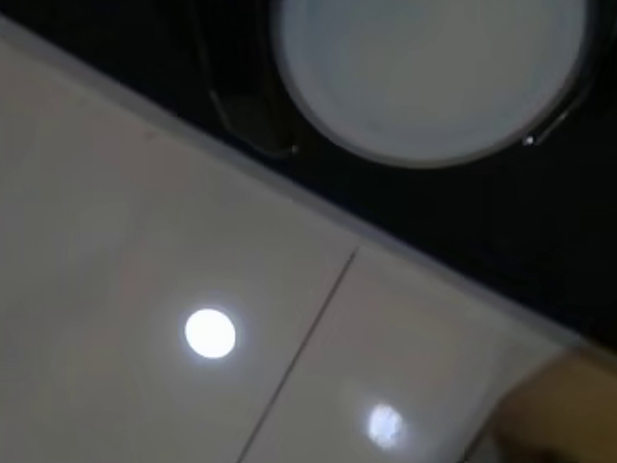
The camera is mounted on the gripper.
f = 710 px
The estimated depth of the point at (x=228, y=358) from the camera is 79.1 cm.
The distance from the camera to the point at (x=289, y=313) comes out to 77.2 cm.
The vector from the point at (x=567, y=451) to the point at (x=260, y=426) has a length of 34.1 cm.
The z-distance from the camera to the point at (x=304, y=284) is 76.3 cm.
The camera sees the point at (x=567, y=451) at a depth of 77.7 cm.
From where the picture was taken, the point at (x=194, y=131) is about 73.9 cm away.
In this image, the depth of the point at (x=608, y=424) is roughly 76.7 cm.
